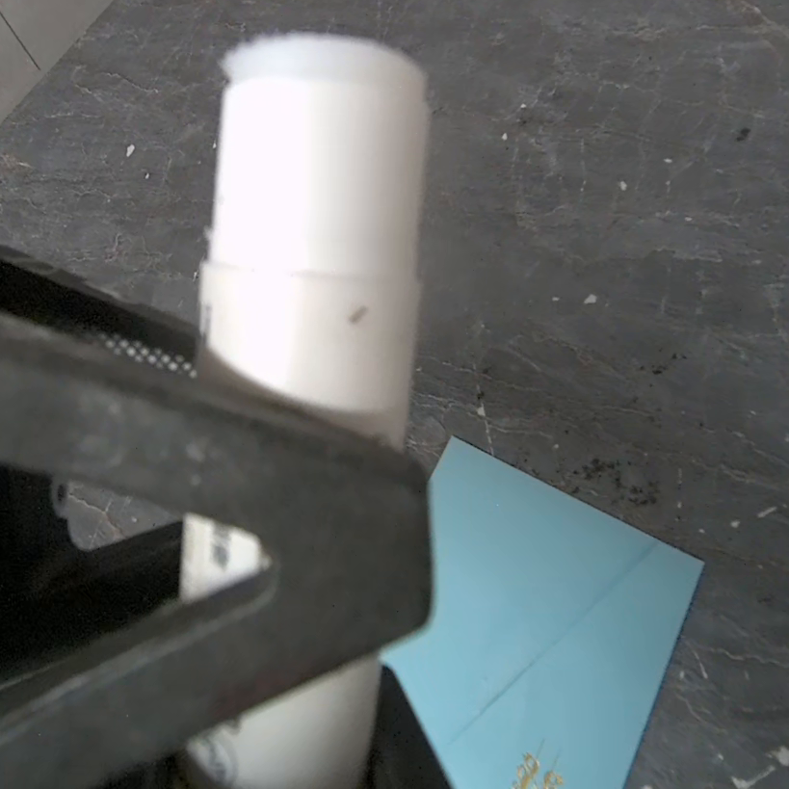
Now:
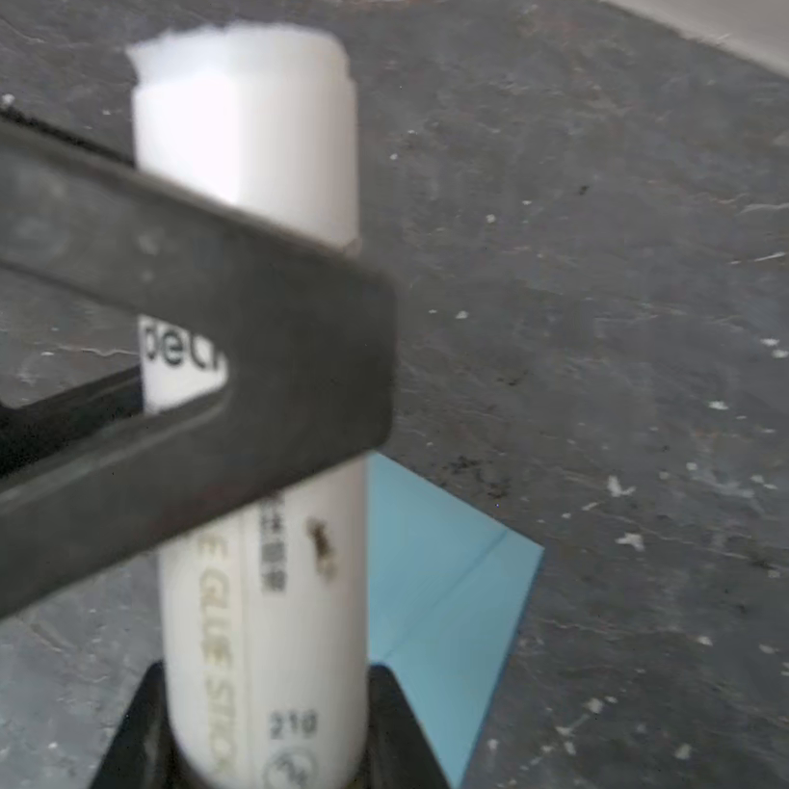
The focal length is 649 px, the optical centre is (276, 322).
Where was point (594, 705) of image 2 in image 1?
[783, 756]
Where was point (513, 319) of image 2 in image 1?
[655, 297]
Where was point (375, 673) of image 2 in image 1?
on the gripper
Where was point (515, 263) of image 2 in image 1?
[655, 232]
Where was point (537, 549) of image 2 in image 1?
[696, 565]
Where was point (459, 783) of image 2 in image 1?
out of view
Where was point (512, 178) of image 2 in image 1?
[648, 136]
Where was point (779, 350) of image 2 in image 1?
out of view
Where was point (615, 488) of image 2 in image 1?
out of view
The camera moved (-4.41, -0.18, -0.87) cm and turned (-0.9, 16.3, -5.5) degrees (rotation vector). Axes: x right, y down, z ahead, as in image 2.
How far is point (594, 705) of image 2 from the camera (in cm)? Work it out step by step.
In image 1: (783, 756)
Lens distortion: small, but non-square pixels can throw off triangulation
Depth by eye: about 27.9 cm
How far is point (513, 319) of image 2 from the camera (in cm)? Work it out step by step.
In image 1: (655, 297)
Lens distortion: small
With the camera's turn undone = (655, 297) rotated by (0.9, -16.3, 5.5) degrees = (439, 314)
Disparity in x = 439 - 513 = -74 px
Pixels from centre = 439 - 276 = 163 px
Depth = (focal length * move right - pixels from centre * move ahead) / disparity = (649 * (-4.41) - 163 * (-0.87)) / (-74) = (-2862.09 - (-141.81)) / (-74) = -2720.28 / (-74) = 36.8 cm
